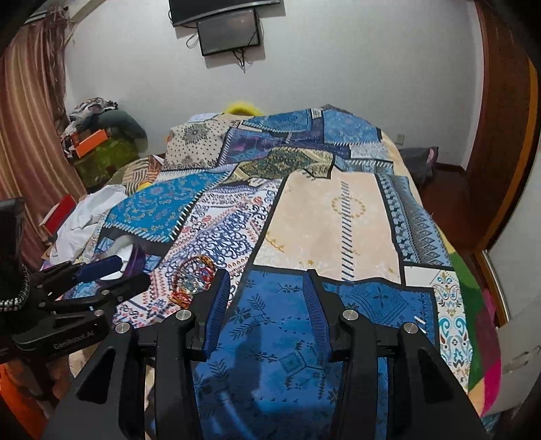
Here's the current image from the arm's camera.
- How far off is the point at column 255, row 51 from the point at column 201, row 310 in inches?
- 59.5 inches.
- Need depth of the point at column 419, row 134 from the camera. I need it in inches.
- 48.7 inches.
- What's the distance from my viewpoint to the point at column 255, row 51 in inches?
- 40.7 inches.
